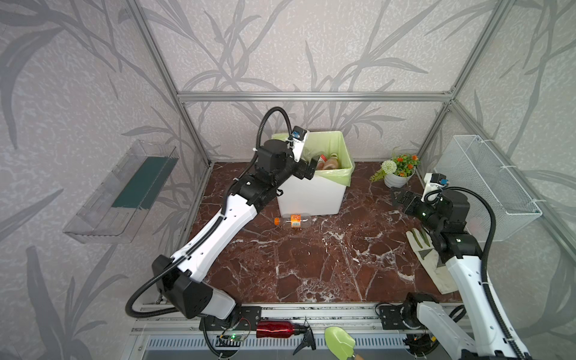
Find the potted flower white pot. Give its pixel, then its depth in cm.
(390, 170), 100.2 cm
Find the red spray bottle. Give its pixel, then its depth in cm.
(265, 328), 68.9 cm
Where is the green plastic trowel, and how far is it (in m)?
(334, 336), 0.715 m
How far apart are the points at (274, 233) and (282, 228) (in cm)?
4.0
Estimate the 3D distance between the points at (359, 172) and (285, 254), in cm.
59.8
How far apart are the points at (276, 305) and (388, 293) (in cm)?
40.5
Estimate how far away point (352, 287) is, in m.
0.822
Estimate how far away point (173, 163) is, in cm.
77.6
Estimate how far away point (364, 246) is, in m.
0.923
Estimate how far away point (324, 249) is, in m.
0.915
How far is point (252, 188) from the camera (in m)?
0.507
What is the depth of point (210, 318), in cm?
74.4
